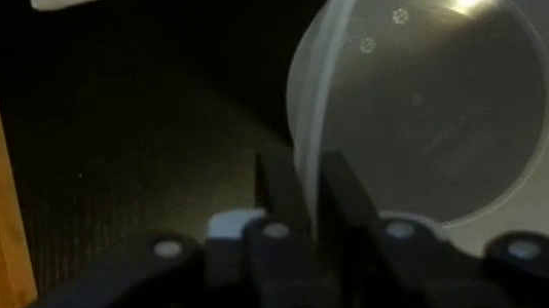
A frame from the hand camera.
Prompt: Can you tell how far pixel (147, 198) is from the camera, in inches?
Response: Roughly 18.3 in.

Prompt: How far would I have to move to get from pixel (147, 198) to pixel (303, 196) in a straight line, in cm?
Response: Roughly 32.9 cm.

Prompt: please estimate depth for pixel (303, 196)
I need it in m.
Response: Roughly 0.148 m.

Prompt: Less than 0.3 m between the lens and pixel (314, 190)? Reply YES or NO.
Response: YES.

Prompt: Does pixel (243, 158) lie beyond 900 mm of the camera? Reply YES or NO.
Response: NO.

